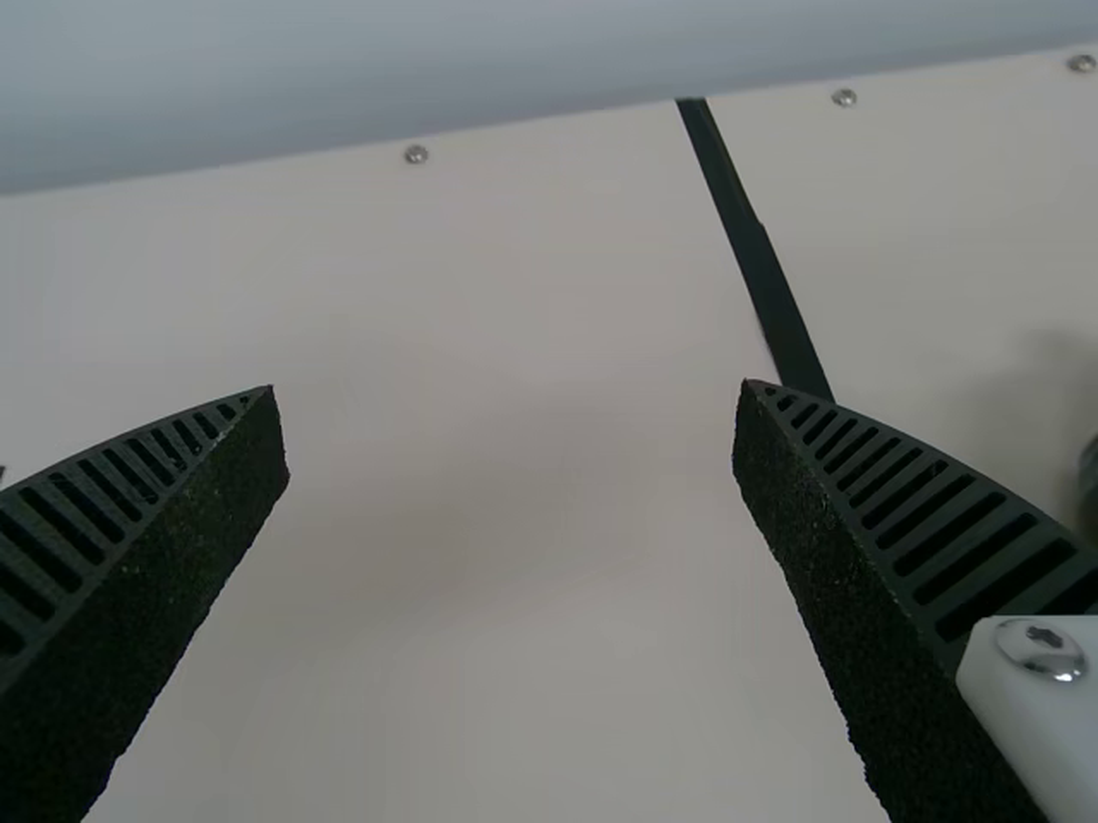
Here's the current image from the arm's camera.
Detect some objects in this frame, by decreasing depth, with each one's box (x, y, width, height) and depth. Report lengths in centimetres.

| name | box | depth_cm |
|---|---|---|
| black strap | [678, 99, 156, 302] | 31.0 |
| metal screw | [995, 619, 93, 63] | 5.9 |

